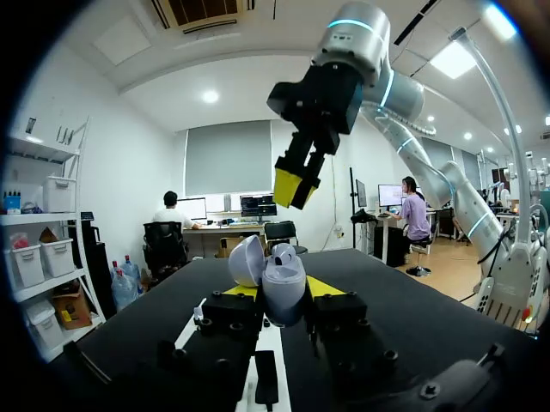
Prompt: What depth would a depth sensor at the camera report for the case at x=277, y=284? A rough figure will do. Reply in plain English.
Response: About 0.1 m from the camera.

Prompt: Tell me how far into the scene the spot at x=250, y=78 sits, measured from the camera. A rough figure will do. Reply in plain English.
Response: About 1.7 m from the camera.

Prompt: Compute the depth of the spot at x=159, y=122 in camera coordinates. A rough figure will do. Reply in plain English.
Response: Its depth is about 2.2 m.

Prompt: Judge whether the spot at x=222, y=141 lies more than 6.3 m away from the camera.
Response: No.

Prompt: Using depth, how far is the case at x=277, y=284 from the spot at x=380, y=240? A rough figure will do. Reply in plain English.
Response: ~2.7 m

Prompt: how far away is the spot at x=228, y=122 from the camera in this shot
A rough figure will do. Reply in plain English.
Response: About 2.8 m from the camera.

